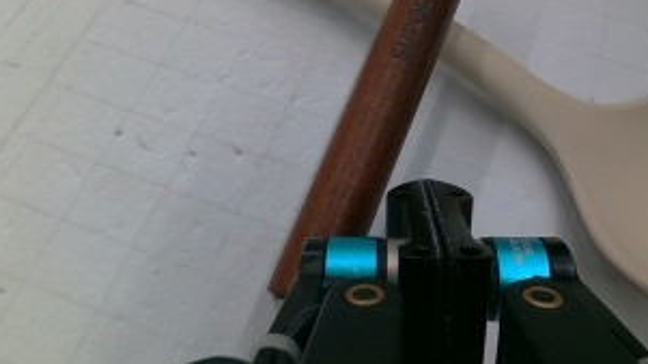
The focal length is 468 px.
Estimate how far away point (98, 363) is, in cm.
12.3
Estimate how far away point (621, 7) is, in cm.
17.5
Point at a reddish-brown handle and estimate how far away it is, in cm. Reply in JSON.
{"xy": [386, 102], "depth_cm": 11.8}
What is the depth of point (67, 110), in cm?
15.0
